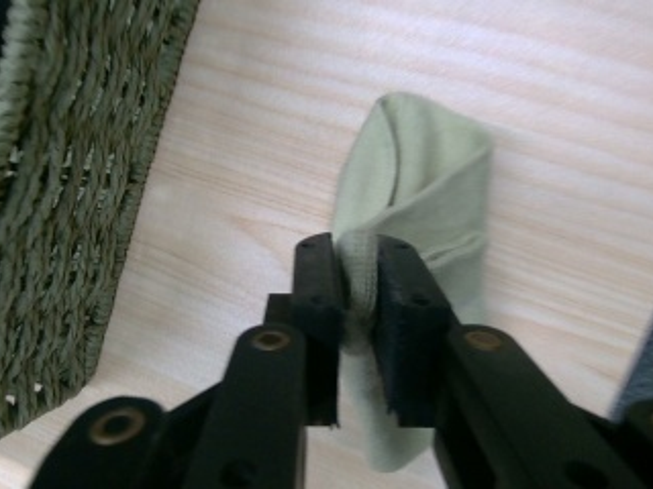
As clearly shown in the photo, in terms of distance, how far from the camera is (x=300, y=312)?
7.8cm

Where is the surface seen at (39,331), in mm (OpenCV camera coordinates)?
(-91, 27, 136)

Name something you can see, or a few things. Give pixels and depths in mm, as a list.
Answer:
- sock [421, 174]: 134 mm
- basket wall [33, 204]: 114 mm

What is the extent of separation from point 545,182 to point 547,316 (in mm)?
45

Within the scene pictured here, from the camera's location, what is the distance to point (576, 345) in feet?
0.489

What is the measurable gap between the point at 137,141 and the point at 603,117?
151 millimetres

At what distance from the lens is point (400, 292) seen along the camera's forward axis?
0.081 m

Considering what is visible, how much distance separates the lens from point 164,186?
166 mm

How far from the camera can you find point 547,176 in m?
0.145

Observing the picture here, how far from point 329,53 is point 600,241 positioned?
0.356ft

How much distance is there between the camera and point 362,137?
14.3cm

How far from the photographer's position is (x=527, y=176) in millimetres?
146

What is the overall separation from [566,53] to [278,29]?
9.4 centimetres

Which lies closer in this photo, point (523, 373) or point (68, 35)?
point (523, 373)

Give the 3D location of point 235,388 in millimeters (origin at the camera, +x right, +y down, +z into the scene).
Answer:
(-12, 20, 60)

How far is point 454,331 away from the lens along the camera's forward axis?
7.6cm

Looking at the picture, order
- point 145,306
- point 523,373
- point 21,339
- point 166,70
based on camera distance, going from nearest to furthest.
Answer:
point 523,373 → point 21,339 → point 166,70 → point 145,306

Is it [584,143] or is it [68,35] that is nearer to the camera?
[68,35]
